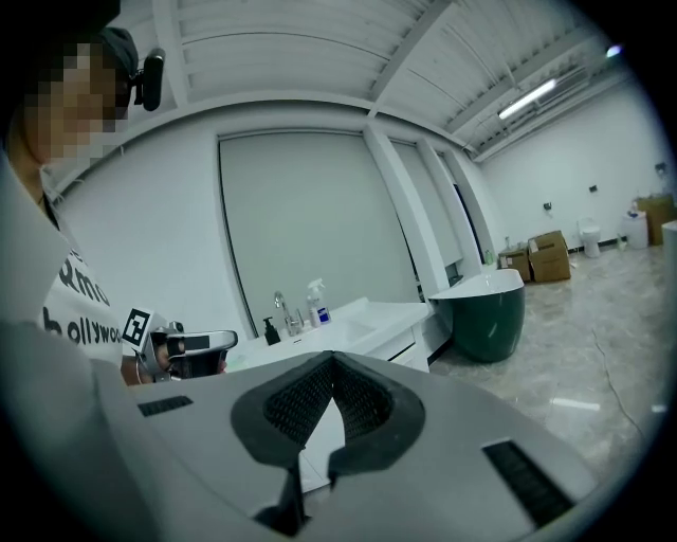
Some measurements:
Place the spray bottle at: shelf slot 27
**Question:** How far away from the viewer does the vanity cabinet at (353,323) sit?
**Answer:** 80.2 centimetres

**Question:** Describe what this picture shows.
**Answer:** A wide-angle view over a gripper shows a person beside a white sink counter in a large white room, with a dark green tub, cardboard boxes and a toilet further back.

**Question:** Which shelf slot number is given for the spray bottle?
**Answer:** Slot 27

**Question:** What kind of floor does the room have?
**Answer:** The room has a shiny, marble-patterned floor.

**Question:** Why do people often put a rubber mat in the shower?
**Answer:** It gives their feet grip so they are less likely to slip.

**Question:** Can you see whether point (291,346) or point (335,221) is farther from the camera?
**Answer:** point (335,221)

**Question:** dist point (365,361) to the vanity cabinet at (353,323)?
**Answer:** 74.1 centimetres

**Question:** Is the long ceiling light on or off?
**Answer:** It is on.

